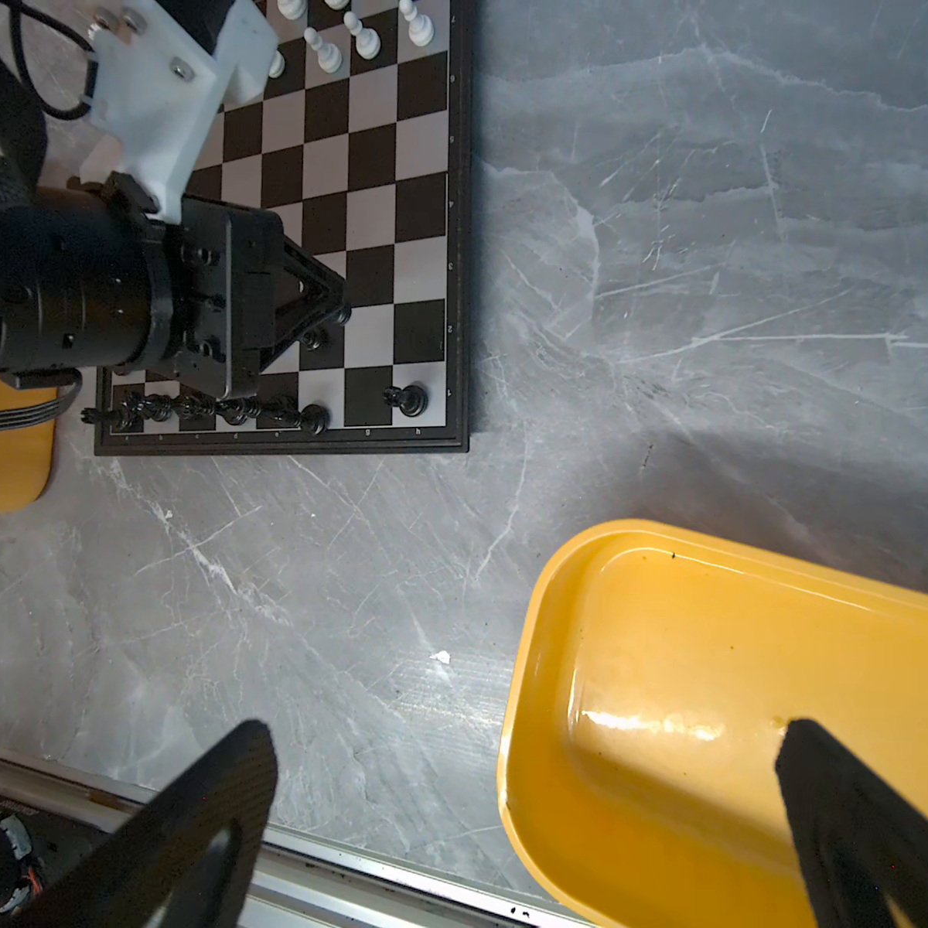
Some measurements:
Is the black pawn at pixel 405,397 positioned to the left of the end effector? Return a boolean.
True
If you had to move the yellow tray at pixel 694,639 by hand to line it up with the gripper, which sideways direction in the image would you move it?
Left
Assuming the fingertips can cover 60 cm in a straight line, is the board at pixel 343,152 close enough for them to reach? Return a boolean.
True
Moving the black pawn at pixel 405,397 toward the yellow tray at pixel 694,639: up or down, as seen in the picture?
Down
